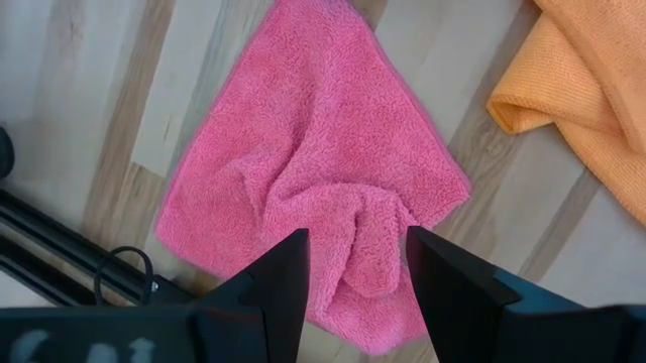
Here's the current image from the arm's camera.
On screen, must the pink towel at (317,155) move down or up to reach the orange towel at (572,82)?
up
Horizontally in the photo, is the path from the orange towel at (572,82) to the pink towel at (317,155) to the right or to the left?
left
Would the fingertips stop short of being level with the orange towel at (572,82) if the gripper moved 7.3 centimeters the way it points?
Yes
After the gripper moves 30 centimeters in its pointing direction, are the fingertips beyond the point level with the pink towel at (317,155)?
Yes
